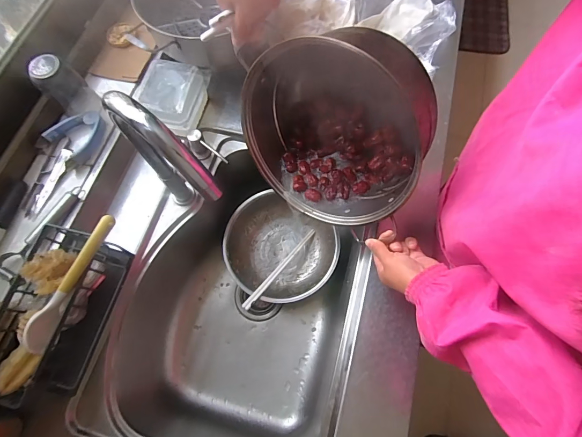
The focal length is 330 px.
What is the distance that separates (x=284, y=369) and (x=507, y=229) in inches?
20.96

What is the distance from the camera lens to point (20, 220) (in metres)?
0.536

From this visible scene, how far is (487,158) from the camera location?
399 mm

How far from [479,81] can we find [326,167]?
1492 mm

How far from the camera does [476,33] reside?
1.649m

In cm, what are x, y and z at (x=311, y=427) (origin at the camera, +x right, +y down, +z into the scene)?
(3.8, 38.1, 59.7)

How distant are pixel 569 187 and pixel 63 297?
0.556m

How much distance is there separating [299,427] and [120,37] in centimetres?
83.5

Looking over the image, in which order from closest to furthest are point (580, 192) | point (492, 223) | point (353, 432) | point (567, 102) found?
1. point (580, 192)
2. point (567, 102)
3. point (492, 223)
4. point (353, 432)

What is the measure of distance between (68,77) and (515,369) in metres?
0.790

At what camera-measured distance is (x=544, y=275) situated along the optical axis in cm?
25.8

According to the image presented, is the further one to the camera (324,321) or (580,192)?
(324,321)

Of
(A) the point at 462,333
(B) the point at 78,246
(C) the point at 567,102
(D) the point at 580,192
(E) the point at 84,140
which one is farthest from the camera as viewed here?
(E) the point at 84,140

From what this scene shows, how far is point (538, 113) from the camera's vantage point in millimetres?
283

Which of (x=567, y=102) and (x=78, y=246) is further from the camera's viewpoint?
(x=78, y=246)

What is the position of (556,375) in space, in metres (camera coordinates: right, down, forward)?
(0.232, 0.137, 0.285)

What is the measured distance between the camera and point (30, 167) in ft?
1.840

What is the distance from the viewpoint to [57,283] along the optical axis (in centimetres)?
44.6

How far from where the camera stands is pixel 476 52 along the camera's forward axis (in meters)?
1.635

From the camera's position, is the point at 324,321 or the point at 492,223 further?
the point at 324,321

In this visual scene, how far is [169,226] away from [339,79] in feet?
1.264

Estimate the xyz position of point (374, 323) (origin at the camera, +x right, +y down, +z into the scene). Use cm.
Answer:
(13.1, 16.5, 51.6)

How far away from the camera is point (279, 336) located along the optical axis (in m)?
0.699
